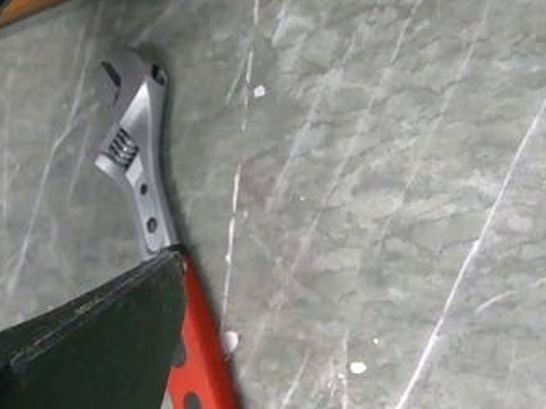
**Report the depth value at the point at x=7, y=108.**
About 0.514 m

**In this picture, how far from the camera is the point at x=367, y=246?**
About 0.311 m

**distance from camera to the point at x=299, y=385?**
About 0.334 m

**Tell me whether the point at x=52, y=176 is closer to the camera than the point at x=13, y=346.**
No

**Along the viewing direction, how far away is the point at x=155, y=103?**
About 0.395 m

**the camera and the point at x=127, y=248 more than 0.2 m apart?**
Yes

